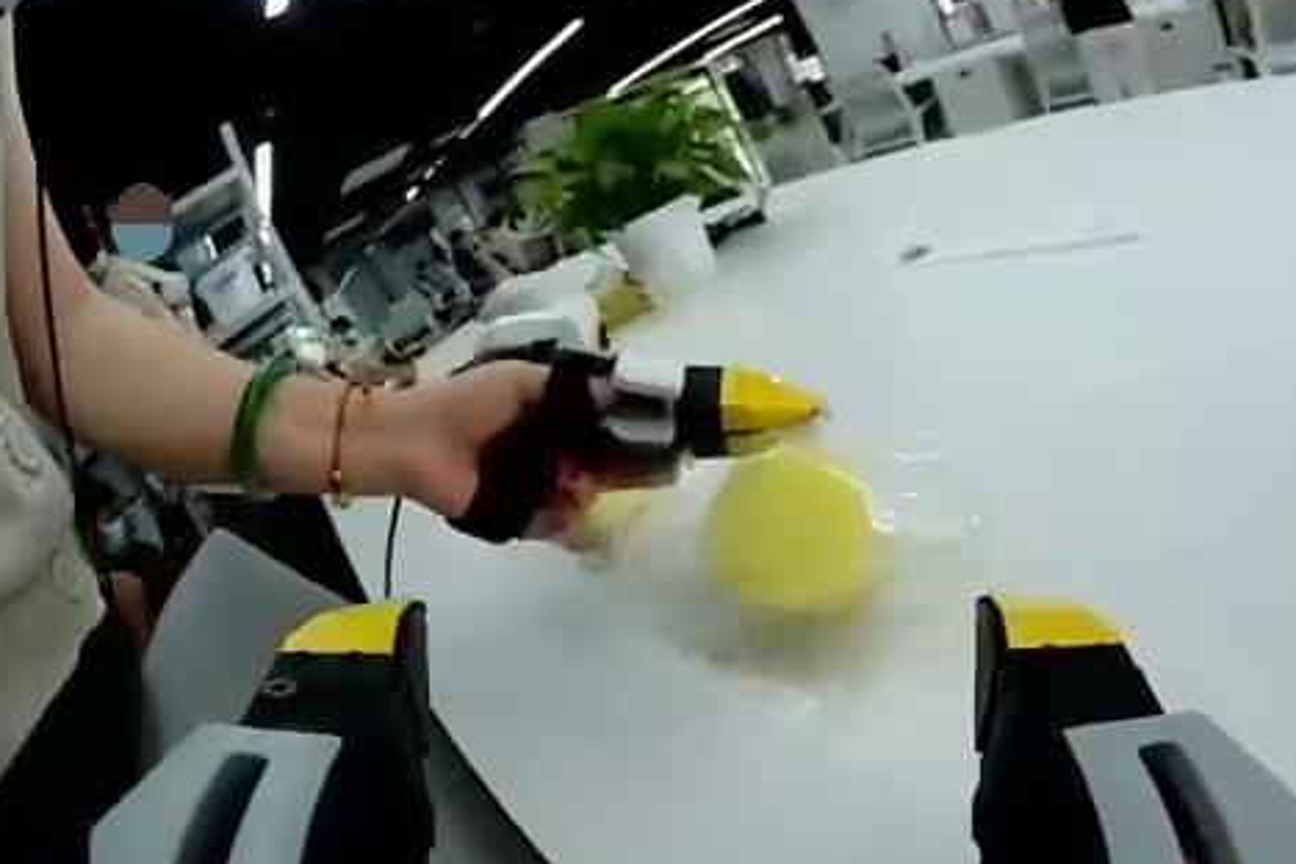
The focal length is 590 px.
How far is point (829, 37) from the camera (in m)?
4.714
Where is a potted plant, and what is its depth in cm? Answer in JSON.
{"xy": [635, 164], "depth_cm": 83.9}
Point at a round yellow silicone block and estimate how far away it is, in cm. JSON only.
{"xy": [790, 569], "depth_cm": 22.9}
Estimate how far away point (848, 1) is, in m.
4.515
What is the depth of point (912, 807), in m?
0.148
